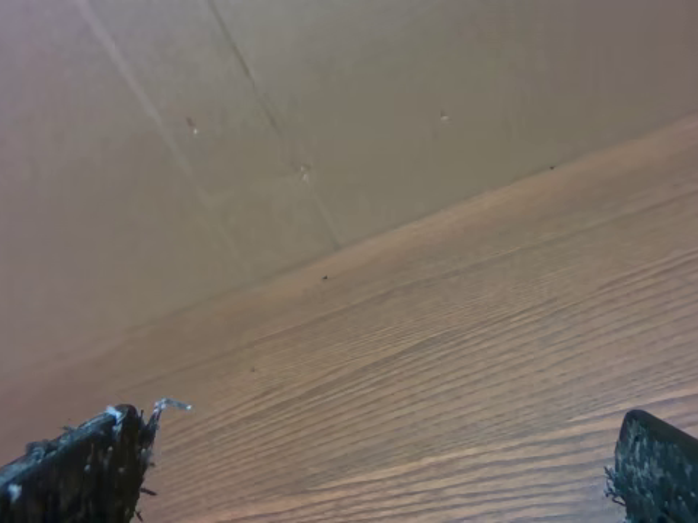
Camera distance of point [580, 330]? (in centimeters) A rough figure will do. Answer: It's 33 cm away.
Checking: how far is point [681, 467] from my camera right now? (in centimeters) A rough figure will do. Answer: 7 cm from the camera.
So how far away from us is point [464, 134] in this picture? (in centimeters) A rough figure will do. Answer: 57 cm, roughly.
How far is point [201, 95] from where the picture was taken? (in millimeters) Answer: It's about 593 mm away.
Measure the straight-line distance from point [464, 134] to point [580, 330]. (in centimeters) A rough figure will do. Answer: The distance is about 32 cm.
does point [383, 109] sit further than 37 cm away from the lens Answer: Yep
